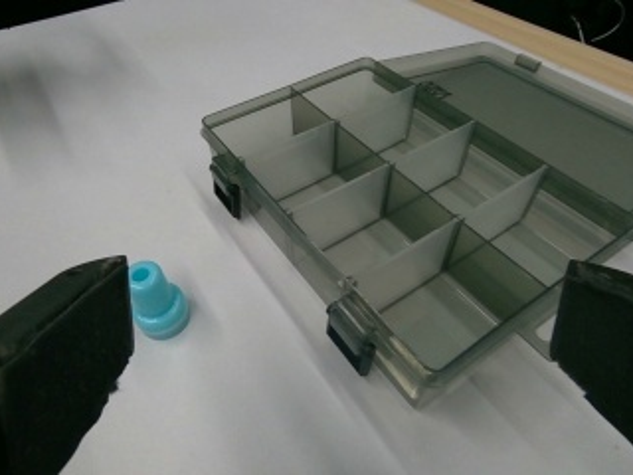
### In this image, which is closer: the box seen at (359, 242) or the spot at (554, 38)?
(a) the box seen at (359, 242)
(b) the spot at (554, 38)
(a) the box seen at (359, 242)

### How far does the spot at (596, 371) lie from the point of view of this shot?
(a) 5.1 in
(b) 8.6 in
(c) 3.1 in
(c) 3.1 in

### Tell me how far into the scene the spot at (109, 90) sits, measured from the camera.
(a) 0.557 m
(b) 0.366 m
(b) 0.366 m

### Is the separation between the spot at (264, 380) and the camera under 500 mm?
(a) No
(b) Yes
(b) Yes

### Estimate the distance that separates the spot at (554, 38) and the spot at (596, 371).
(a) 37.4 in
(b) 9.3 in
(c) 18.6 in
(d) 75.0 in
(c) 18.6 in

